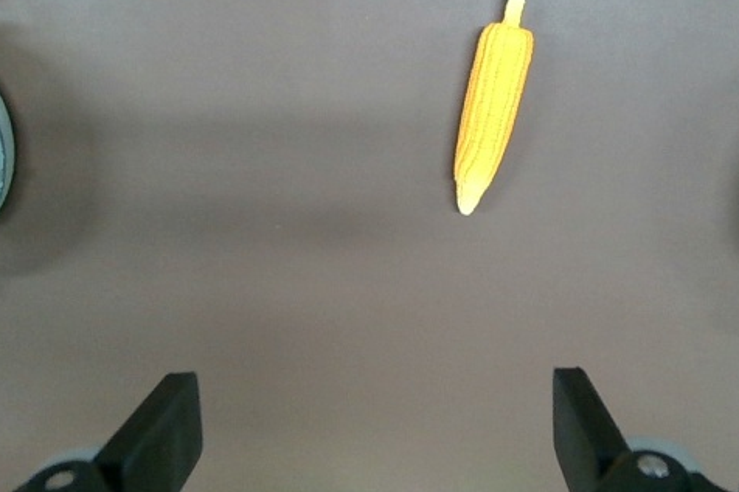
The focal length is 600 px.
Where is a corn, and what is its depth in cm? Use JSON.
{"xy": [502, 59], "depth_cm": 52.6}
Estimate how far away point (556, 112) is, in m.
0.576
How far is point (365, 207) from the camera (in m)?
0.601
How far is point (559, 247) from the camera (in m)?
0.601
